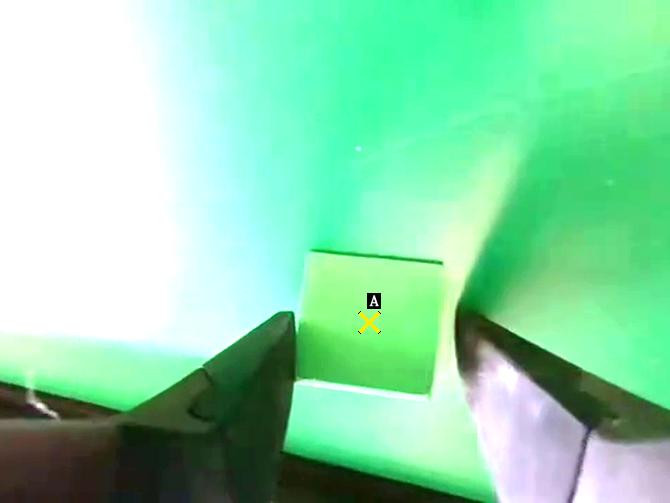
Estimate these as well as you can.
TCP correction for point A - 0.4cm left, 1.0cm up.
